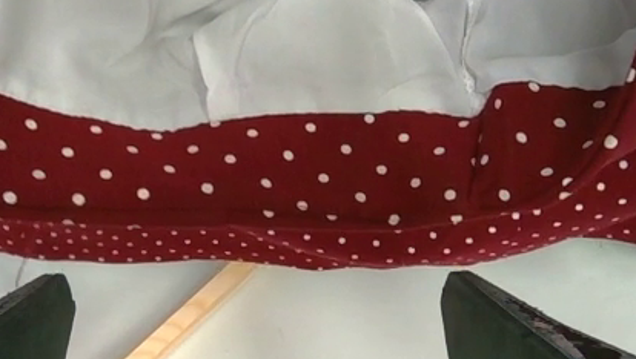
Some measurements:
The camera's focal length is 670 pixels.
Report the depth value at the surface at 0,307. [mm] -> roughly 115 mm
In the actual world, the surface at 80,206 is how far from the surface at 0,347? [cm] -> roughly 8.1 cm
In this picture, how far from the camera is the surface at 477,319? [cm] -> roughly 12.8 cm
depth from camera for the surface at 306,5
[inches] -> roughly 8.0 in
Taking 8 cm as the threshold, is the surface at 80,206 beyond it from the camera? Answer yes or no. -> yes
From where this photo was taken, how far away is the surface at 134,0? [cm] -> roughly 19.2 cm
